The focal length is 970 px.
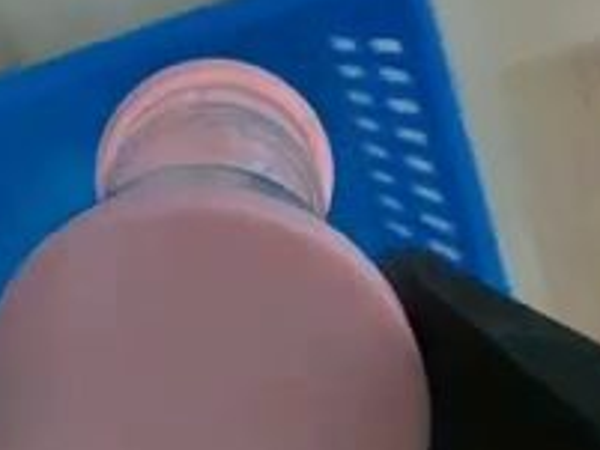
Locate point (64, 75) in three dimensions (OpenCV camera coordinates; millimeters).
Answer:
(-49, -31, 195)

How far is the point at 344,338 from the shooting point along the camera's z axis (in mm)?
91

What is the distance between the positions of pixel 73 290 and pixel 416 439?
0.113 feet

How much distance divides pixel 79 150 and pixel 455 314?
0.580ft

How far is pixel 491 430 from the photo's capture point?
0.282 feet

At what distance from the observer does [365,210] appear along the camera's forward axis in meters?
0.257

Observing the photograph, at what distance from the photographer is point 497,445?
0.085 m

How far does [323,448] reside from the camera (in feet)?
0.307

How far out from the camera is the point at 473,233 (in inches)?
8.44

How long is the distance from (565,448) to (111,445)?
3.9 centimetres

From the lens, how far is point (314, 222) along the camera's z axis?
0.296ft

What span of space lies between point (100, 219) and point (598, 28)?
210 mm

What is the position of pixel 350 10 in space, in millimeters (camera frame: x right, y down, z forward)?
(10, -47, 213)

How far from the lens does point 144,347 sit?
8.9 cm

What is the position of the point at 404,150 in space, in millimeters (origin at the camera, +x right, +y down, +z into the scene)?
(22, -17, 228)

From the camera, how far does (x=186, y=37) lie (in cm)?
19.7
